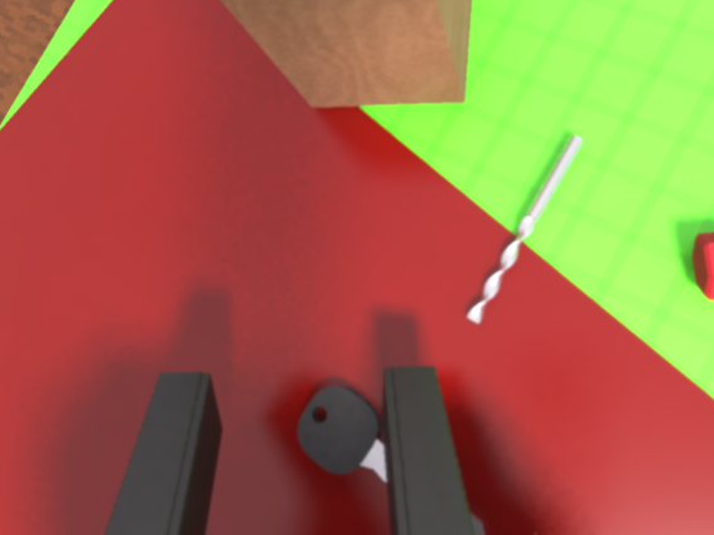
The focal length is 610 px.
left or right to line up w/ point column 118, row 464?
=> left
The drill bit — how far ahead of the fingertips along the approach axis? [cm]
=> 3.1
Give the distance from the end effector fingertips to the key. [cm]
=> 2.0
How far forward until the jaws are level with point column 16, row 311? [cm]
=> 5.3
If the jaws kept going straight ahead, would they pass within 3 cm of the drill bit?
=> no
